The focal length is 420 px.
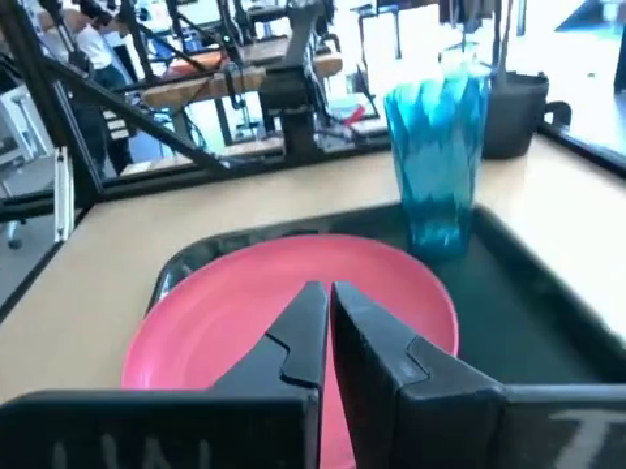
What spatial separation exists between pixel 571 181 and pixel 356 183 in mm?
279

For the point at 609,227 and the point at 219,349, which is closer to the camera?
the point at 219,349

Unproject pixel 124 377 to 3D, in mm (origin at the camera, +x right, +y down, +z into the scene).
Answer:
(-137, 103, 298)

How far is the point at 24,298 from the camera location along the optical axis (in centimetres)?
49.5

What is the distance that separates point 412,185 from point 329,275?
115mm

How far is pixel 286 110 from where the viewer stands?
0.67 m

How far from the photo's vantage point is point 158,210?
66.6 cm

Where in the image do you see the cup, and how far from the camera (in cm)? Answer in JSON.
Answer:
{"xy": [438, 155], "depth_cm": 37.1}

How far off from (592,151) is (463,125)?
33.6 centimetres

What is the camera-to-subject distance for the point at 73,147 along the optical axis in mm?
677

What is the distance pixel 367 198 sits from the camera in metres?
0.59

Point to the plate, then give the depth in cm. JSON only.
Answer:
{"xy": [232, 325], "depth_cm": 37.8}

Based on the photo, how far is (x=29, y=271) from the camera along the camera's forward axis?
1.829 ft

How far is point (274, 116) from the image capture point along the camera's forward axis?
682mm

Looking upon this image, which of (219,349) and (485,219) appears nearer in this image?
(219,349)

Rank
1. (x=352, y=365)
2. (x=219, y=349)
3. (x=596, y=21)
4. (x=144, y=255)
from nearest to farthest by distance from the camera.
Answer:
(x=352, y=365) → (x=219, y=349) → (x=144, y=255) → (x=596, y=21)

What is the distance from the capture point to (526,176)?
1.868 ft

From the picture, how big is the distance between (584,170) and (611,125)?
11.069ft

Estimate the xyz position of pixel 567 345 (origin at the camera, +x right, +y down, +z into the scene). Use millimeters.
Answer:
(187, 82, 314)
